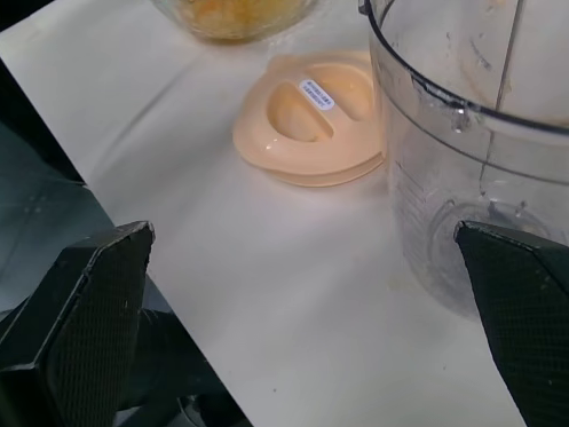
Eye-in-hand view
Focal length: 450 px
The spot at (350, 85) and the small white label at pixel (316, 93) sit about 28 millimeters from each other.
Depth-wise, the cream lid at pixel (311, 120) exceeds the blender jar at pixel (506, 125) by 228 millimeters.
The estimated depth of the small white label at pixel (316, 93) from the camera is 334 millimeters.
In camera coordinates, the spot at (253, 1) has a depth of 389 millimeters.
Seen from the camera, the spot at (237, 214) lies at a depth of 323 millimeters.
